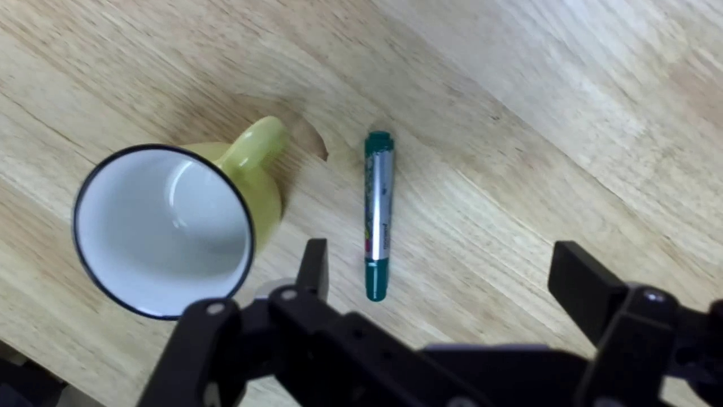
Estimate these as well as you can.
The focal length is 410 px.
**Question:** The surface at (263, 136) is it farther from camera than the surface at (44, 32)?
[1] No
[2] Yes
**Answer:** [1]

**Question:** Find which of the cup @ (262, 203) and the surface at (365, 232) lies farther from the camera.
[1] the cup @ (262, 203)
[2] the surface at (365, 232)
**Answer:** [2]

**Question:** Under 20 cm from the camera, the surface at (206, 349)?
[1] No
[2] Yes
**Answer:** [2]

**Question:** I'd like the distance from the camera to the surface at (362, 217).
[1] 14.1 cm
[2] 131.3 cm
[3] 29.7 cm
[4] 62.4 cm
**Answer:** [3]

